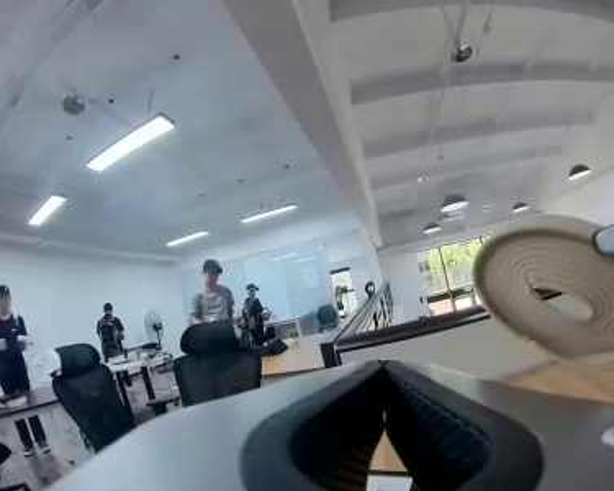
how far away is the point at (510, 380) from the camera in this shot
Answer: Close to 0.59 metres.
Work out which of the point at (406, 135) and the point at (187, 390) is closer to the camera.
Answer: The point at (187, 390) is nearer the lens.
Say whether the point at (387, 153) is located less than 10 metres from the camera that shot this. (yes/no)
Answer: yes
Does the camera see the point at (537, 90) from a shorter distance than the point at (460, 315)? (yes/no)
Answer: no
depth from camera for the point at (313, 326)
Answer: Depth: 5.55 metres.
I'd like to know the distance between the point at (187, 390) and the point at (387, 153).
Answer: About 4.87 metres, straight-line.
